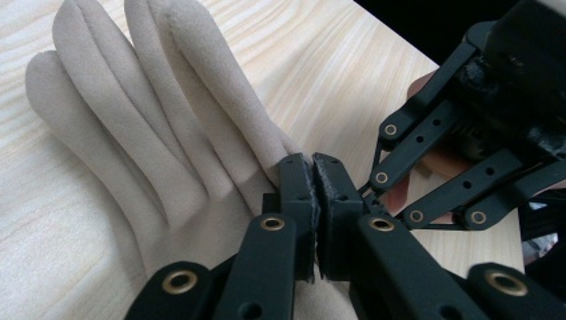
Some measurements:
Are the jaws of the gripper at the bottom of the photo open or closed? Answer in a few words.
Closed, or nearly so
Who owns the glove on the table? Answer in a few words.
Can't tell from the photo
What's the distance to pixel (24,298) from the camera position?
about 9.9 centimeters
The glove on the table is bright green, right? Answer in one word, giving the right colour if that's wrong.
Beige
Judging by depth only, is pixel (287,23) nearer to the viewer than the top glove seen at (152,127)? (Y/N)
N
